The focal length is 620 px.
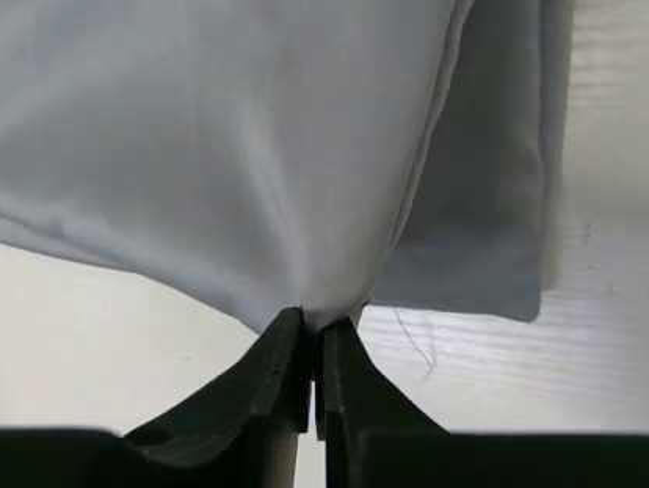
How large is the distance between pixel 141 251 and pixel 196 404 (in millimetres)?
178

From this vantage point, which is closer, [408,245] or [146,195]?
[408,245]

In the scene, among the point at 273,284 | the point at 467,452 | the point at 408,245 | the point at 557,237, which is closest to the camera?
the point at 467,452

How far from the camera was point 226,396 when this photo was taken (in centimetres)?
9.1

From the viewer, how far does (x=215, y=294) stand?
9.57 inches

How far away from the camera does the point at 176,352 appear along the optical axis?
0.273 metres

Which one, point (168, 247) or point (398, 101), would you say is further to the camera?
point (168, 247)

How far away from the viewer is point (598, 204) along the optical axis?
0.160 m

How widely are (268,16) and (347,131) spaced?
0.150ft

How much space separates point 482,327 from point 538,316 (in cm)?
1.8

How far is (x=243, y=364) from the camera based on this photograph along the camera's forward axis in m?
0.106

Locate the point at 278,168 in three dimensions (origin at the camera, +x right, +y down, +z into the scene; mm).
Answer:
(-15, -25, 203)

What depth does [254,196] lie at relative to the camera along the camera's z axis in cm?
21.5

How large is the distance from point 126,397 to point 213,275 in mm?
108

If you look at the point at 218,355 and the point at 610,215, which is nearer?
the point at 610,215

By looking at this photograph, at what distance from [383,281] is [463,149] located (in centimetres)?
5.3

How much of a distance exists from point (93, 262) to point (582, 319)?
0.210 metres

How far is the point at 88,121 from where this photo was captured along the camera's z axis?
25.2cm

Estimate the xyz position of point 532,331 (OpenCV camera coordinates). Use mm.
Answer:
(62, 26, 181)

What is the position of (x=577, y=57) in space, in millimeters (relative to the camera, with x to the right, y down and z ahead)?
(63, -47, 151)

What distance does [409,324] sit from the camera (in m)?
0.203

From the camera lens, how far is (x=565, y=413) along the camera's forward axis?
18.4 cm

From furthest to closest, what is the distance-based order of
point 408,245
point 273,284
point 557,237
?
point 273,284
point 408,245
point 557,237
